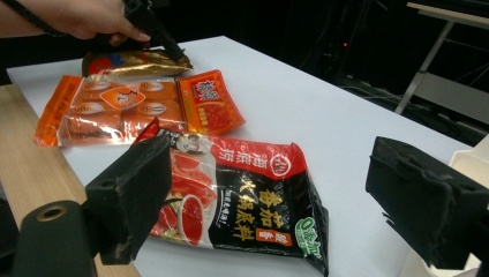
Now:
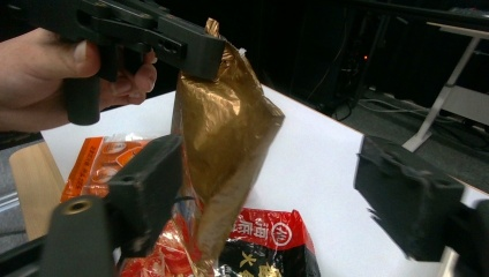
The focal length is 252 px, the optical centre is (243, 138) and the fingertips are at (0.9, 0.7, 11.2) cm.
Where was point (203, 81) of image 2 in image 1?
out of view
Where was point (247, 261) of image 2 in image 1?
[247, 187]
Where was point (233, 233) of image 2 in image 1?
[231, 163]
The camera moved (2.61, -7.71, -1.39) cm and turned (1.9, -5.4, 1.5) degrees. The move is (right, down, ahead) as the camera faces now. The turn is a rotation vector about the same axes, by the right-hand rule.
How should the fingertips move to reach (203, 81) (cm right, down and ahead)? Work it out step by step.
Match in image 1: out of view, so can't triangulate
Depth ~ 14.0 cm
Right of the camera = (x - centre x) * depth / focal length = (203 - 243) * 14.0 / 252 = -2.2 cm
Down from the camera = (y - centre y) * depth / focal length = (81 - 138) * 14.0 / 252 = -3.2 cm
From the fingertips = (right, down, depth) - fingertips = (-2.2, -3.2, 14.0) - (0.9, 0.7, 11.2) = (-3.1, -3.9, 2.8) cm
If I closed now, would that point be between the fingertips? no
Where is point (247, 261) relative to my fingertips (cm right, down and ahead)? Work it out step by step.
Match in image 1: (247, 187)
Lens distortion: small
Corrected for the turn = (247, 187) rotated by (-1.9, 5.4, -1.5) degrees = (272, 196)
Parallax in y = 196 - 261 = -65 px
Pixels from centre = 196 - 138 = 58 px
Depth = (focal length * move down - pixels from centre * move ahead) / parallax = (252 * (-7.71) - 58 * (-1.39)) / (-65) = (-1942.92 - (-80.62)) / (-65) = -1862.3 / (-65) = 28.7 cm
Right of the camera ~ 0.4 cm
Down from the camera ~ 14.1 cm
From the fingertips = (right, down, depth) - fingertips = (0.4, 14.1, 28.7) - (0.9, 0.7, 11.2) = (-0.5, 13.4, 17.5) cm
If I closed now, would that point be between the fingertips? no
